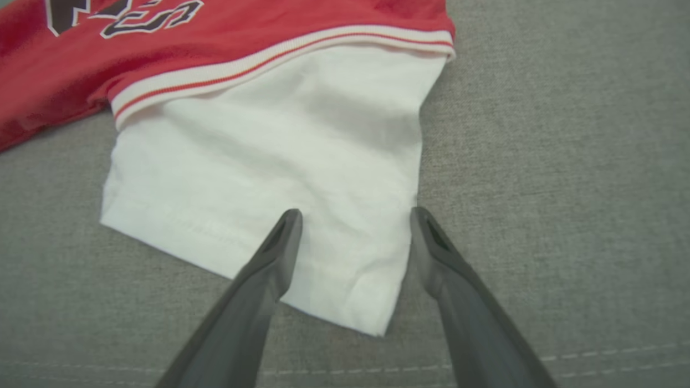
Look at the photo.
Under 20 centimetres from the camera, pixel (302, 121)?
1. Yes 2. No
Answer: 1
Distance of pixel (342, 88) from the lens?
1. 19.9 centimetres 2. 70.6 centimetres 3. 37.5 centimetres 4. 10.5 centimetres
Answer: 4
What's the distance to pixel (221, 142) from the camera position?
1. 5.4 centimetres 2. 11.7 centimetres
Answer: 2
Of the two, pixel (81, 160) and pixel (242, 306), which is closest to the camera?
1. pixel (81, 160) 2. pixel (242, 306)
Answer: 2
